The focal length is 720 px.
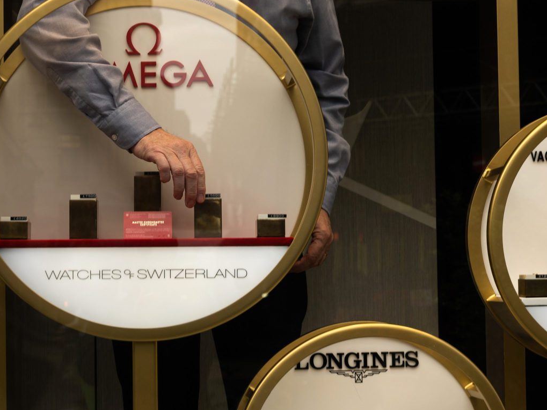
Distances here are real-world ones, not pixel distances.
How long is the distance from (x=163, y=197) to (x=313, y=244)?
0.34 meters

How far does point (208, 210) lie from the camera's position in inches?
47.6

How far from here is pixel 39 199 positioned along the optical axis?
47.3 inches

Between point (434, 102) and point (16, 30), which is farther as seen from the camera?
point (434, 102)

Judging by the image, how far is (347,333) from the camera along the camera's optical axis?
4.19ft

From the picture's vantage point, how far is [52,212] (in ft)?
3.94

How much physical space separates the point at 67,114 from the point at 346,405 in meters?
0.71

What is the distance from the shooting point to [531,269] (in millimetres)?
1399

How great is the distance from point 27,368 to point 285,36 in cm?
84

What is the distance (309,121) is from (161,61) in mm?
276

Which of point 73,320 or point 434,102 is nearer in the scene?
point 73,320

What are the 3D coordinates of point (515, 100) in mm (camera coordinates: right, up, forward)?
(514, 223, 1525)

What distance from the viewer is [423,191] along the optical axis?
1.51 metres

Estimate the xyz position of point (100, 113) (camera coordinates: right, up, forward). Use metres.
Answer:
(-0.29, 0.16, 1.21)

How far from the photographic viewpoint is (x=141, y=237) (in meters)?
1.19

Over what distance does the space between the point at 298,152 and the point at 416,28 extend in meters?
0.46

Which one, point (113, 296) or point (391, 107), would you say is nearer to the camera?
point (113, 296)

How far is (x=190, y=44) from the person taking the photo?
1237 mm

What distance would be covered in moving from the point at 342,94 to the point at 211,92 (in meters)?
0.35

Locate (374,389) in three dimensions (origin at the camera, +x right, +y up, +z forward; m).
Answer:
(0.18, -0.33, 1.29)

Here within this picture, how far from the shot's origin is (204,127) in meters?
1.24
